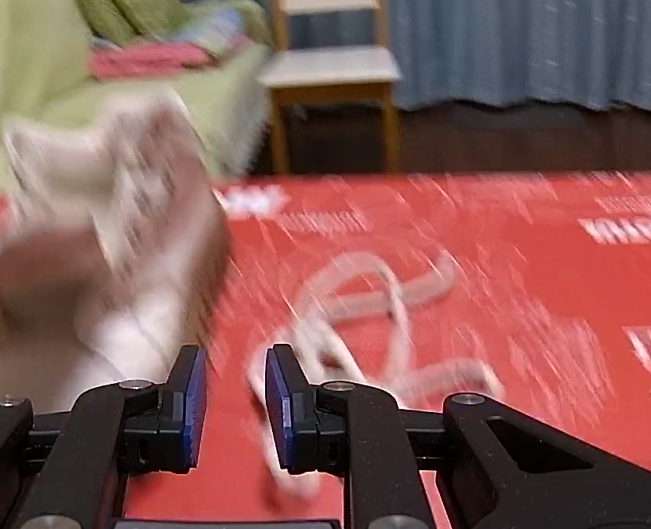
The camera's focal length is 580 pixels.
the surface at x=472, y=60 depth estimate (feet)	7.7
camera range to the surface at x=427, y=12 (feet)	7.4
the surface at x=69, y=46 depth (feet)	5.6
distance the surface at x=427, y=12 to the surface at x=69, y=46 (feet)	4.7
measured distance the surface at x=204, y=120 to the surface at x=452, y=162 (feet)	3.1
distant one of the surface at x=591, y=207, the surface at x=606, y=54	surface at x=606, y=54
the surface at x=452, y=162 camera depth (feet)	6.6
